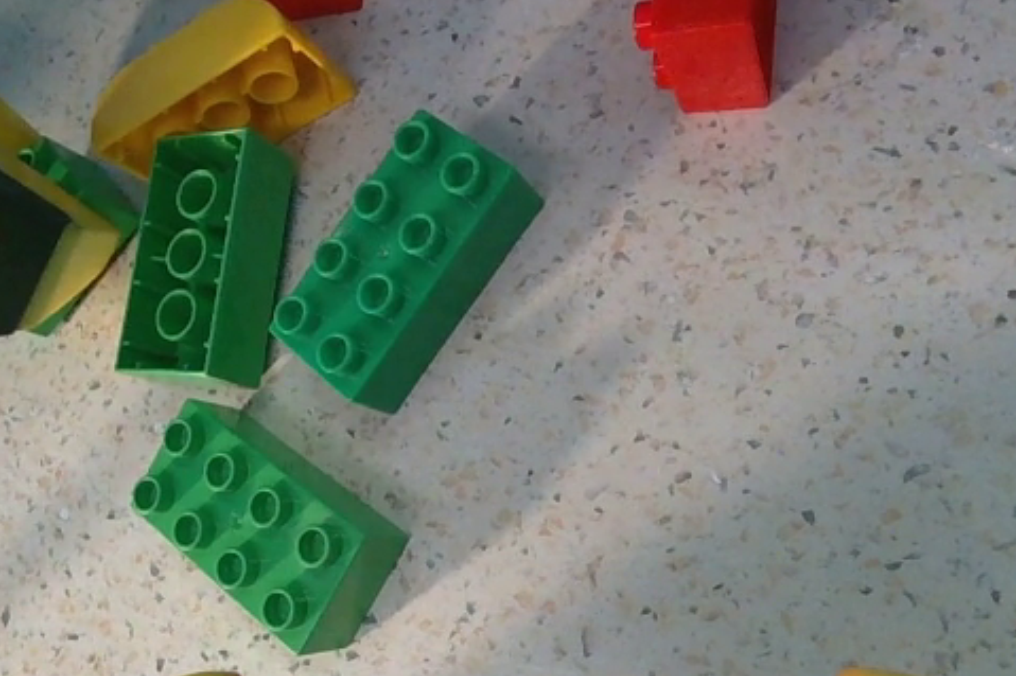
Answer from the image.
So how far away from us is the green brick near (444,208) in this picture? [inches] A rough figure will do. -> 7 in
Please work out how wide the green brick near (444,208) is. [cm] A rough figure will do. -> 4 cm
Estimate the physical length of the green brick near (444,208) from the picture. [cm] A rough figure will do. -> 6 cm
